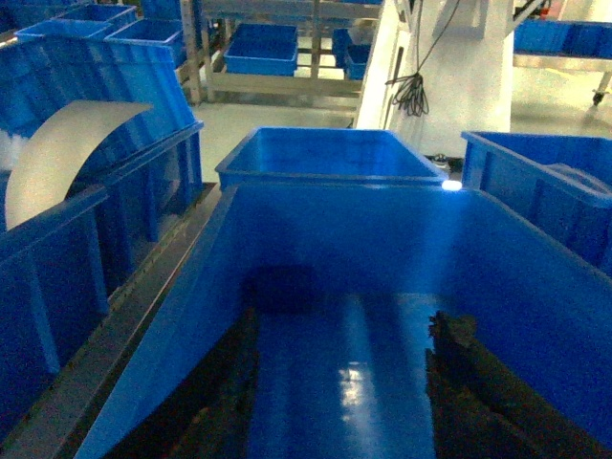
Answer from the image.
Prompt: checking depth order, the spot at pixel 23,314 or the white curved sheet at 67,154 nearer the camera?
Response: The spot at pixel 23,314.

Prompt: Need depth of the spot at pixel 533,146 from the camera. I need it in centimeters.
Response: About 93cm.

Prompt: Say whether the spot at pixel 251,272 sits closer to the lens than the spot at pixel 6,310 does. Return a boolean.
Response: False

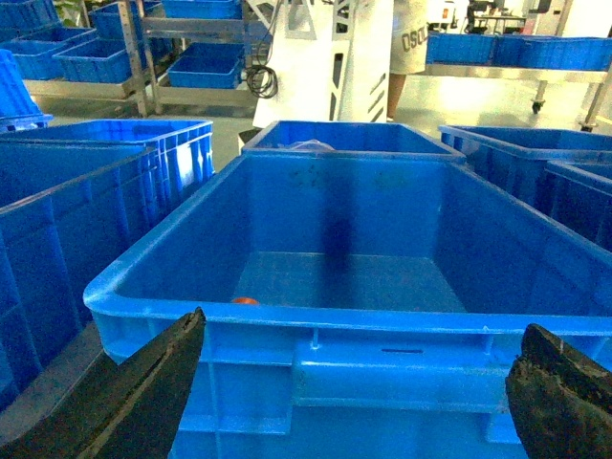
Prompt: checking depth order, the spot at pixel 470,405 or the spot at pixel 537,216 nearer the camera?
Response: The spot at pixel 470,405.

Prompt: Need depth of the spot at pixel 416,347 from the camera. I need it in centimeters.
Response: About 18cm.

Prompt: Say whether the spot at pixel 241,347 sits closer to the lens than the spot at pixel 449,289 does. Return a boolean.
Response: True

